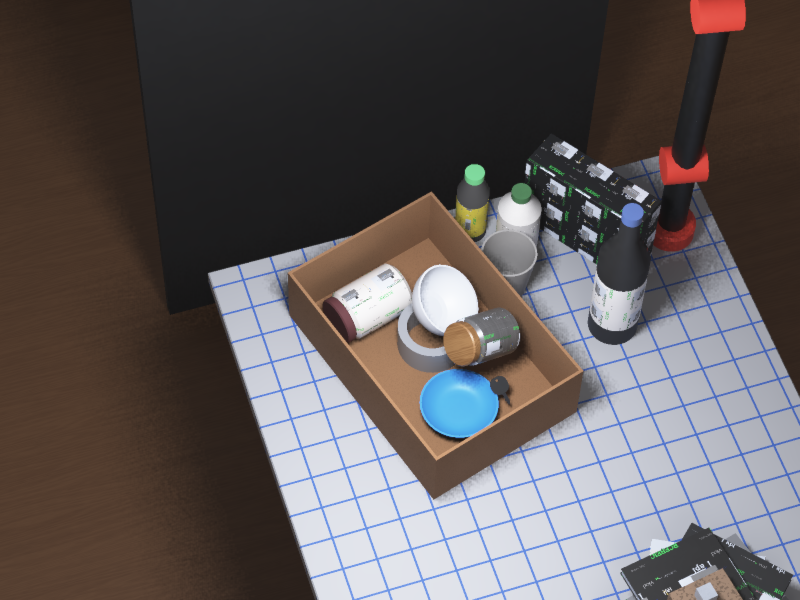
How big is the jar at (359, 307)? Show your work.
Real size ≈ 12.7 cm
Edge pixels: (332, 323), (406, 281)
Size in pixels = √((406 - 332)² + (323 - 281)²) = 85 px
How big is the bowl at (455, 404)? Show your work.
Real size ≈ 11.1 cm
Edge pixels: (426, 421), (489, 385)
Size in pixels = √((489 - 426)² + (421 - 385)²) = 73 px
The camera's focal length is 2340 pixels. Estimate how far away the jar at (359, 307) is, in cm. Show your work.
Distance from the camera = focal length · real size / size in pixels = 2340 · 12.7 / 85 = 349.6 cm
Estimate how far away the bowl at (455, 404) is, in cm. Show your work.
Distance from the camera = focal length · real size / size in pixels = 2340 · 11.1 / 73 = 355.8 cm
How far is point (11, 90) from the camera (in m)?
4.581
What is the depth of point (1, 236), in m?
4.398
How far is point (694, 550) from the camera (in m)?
3.284
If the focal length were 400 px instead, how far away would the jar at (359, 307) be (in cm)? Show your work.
Distance from the camera = focal length · real size / size in pixels = 400 · 12.7 / 85 = 59.8 cm
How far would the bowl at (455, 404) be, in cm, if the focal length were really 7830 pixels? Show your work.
Distance from the camera = focal length · real size / size in pixels = 7830 · 11.1 / 73 = 1190.6 cm
